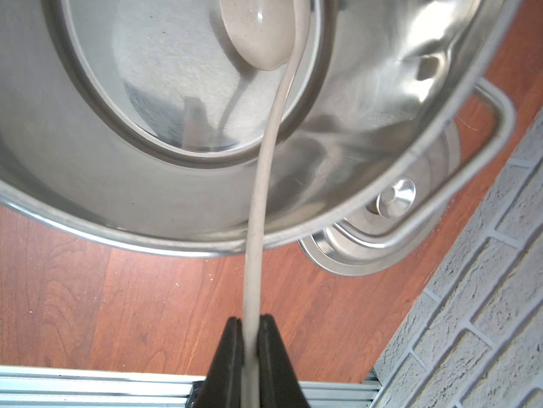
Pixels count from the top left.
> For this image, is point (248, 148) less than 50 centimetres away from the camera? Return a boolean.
true
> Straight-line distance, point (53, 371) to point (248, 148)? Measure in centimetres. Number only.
39
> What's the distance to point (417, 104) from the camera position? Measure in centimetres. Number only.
13
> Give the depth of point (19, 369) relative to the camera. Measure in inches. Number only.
11
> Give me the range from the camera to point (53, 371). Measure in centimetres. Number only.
29
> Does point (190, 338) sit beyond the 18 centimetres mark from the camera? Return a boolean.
true
